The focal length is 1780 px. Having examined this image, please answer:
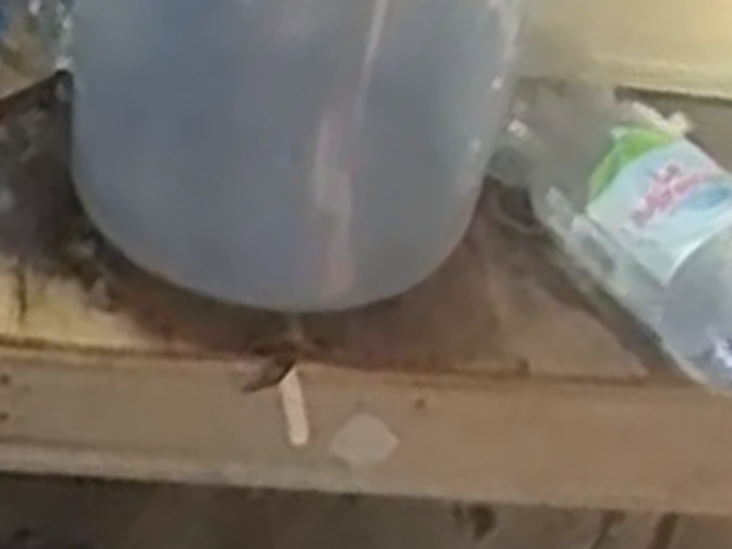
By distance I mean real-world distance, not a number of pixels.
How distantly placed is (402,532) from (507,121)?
0.840m

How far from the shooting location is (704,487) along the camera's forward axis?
29.55 inches

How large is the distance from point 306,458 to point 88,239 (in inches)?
4.84

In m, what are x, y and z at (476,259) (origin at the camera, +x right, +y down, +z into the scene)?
(0.045, -0.006, 0.737)

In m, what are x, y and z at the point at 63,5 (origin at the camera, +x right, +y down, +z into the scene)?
(-0.126, -0.112, 0.731)

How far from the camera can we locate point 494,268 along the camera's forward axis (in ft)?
2.412

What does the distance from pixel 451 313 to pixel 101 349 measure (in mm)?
147

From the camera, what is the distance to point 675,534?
4.932ft

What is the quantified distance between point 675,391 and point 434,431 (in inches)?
3.68

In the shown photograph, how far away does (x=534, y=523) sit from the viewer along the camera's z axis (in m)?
1.551

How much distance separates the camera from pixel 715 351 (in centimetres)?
69.0

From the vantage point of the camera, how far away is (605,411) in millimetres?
705

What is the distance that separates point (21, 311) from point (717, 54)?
0.369 m

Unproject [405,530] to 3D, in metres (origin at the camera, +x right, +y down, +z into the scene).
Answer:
(0.032, 0.216, 1.541)

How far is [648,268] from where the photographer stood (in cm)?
68.0

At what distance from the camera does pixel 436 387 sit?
688mm

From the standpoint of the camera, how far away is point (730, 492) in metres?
0.758

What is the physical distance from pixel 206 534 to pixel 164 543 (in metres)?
0.037
